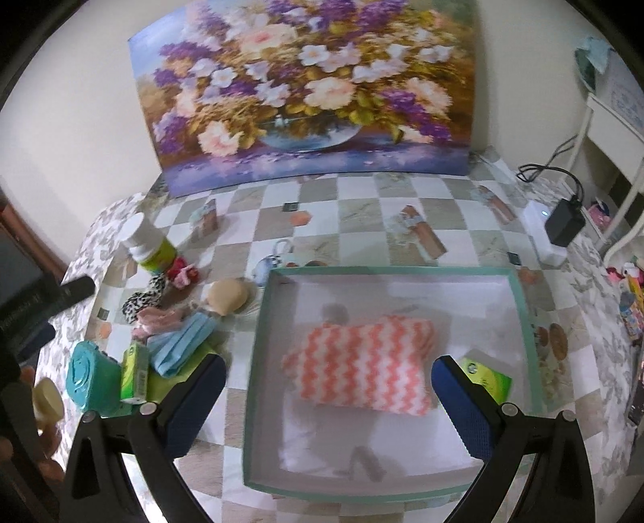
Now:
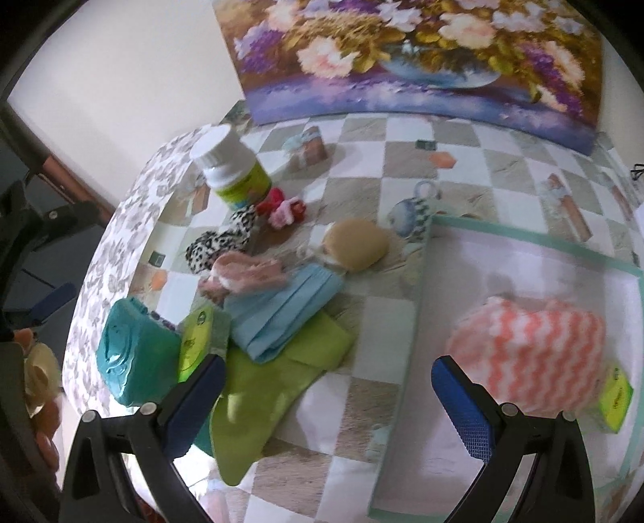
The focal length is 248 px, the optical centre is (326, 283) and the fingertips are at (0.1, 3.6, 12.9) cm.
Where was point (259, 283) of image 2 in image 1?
[163, 327]
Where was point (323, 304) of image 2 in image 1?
[203, 339]
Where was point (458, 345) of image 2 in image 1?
[289, 361]
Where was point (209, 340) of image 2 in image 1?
[136, 364]
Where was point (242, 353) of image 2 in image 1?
[156, 372]
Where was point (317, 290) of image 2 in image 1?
[198, 330]
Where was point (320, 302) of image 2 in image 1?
[202, 337]
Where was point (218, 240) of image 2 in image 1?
[141, 299]
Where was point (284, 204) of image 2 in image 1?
[182, 271]
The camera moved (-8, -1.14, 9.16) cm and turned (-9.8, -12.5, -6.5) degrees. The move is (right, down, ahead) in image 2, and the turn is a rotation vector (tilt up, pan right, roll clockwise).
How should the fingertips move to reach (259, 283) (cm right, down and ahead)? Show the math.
In image 1: (163, 327)
Lens distortion: too large to triangulate
Estimated depth ≈ 17.1 cm
Right of the camera = (x − centre x) × depth / focal length = (259 − 326) × 17.1 / 248 = -4.6 cm
Down from the camera = (y − centre y) × depth / focal length = (283 − 283) × 17.1 / 248 = 0.0 cm
From the fingertips = (right, down, depth) − fingertips = (-4.6, 0.0, 17.1) − (0.1, 3.6, 12.9) = (-4.7, -3.6, 4.2) cm
Would closing now pinch that exact spot? no
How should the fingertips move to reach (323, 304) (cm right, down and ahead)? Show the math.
In image 1: (203, 339)
Lens distortion: too large to triangulate
Estimated depth ≈ 18.3 cm
Right of the camera = (x − centre x) × depth / focal length = (323 − 326) × 18.3 / 248 = -0.2 cm
Down from the camera = (y − centre y) × depth / focal length = (304 − 283) × 18.3 / 248 = 1.5 cm
From the fingertips = (right, down, depth) − fingertips = (-0.2, 1.5, 18.3) − (0.1, 3.6, 12.9) = (-0.3, -2.1, 5.4) cm
Would closing now pinch that exact spot? no
